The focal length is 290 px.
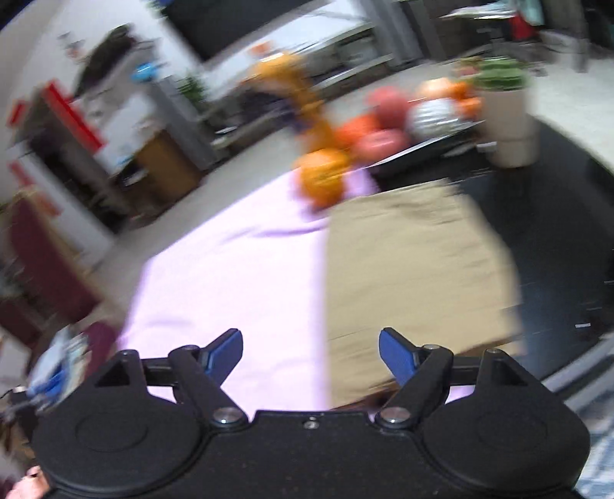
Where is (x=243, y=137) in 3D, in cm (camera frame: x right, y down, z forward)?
(-58.8, -108.8, 219.9)

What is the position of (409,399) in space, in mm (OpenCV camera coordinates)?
(24, 33, 63)

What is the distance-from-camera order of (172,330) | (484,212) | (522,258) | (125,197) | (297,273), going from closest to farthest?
1. (522,258)
2. (484,212)
3. (297,273)
4. (172,330)
5. (125,197)

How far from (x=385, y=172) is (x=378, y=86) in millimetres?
1777

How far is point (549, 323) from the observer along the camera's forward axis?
0.649ft

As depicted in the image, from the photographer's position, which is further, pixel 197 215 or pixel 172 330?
pixel 197 215

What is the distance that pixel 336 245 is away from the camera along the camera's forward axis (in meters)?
0.361

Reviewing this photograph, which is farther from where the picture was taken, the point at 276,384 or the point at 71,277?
the point at 71,277

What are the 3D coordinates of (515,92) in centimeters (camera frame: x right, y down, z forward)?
(25.1, -21.5, 23.8)

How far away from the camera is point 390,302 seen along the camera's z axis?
267 mm

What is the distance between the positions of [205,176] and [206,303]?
2170mm

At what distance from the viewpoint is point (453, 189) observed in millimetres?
361

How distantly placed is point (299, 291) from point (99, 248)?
3845mm

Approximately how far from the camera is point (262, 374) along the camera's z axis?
1.096 feet

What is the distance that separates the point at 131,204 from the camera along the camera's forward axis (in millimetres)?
2281

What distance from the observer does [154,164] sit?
2019 millimetres

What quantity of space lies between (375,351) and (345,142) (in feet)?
1.262

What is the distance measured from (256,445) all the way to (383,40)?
2384 mm

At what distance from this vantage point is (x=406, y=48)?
5.360ft

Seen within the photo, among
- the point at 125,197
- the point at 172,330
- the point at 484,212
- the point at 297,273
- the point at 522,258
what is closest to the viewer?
the point at 522,258

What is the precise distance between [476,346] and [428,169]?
310 mm

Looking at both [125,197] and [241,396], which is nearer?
[241,396]

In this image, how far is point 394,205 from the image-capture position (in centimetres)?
35.2
